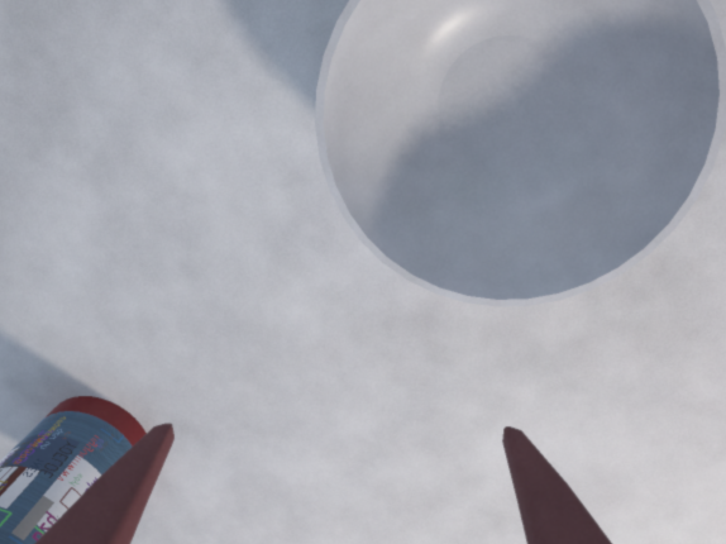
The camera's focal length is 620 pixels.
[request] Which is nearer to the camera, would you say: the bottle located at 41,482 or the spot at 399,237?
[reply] The spot at 399,237.
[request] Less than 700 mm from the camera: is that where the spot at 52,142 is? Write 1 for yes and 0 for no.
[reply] 1
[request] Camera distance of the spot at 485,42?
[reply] 250 mm.
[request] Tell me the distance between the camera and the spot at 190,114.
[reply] 285 mm.
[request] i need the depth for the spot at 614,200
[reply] 246 mm.
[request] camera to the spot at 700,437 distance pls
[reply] 311 mm.
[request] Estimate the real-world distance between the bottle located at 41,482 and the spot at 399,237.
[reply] 209 mm.
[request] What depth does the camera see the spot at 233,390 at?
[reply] 343 mm.
